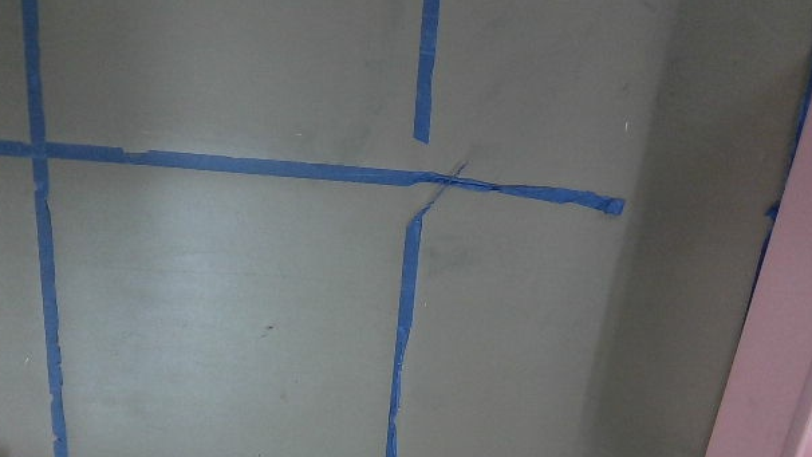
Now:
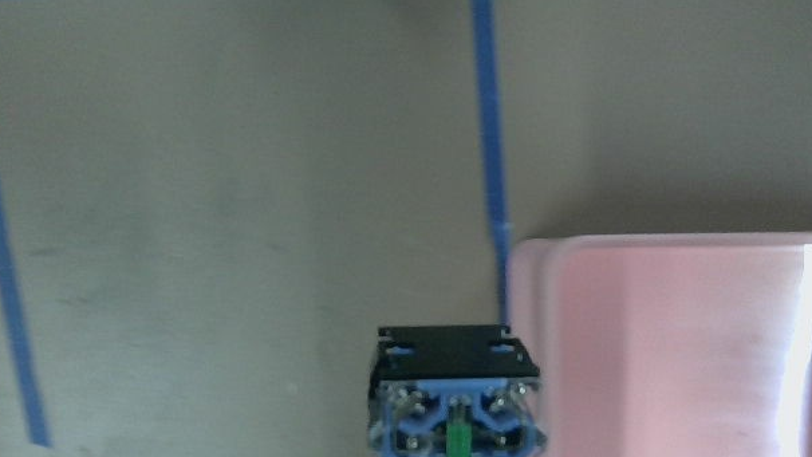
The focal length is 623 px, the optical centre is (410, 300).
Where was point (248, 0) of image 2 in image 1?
out of view
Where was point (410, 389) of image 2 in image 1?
out of view
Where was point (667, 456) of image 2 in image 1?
out of view
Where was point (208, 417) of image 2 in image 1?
[554, 139]
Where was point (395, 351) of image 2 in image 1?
moved
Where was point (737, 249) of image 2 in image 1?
out of view
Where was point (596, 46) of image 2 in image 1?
out of view
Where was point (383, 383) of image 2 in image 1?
moved
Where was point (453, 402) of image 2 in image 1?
out of view
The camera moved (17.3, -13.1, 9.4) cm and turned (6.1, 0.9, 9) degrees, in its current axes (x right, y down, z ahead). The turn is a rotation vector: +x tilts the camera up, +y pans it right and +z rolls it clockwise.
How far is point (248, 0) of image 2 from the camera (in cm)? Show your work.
Match in image 1: out of view, so can't triangulate
Depth ~ 27.9 cm
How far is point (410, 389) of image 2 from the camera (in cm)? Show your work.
Match in image 1: out of view, so can't triangulate
Depth ~ 13.4 cm
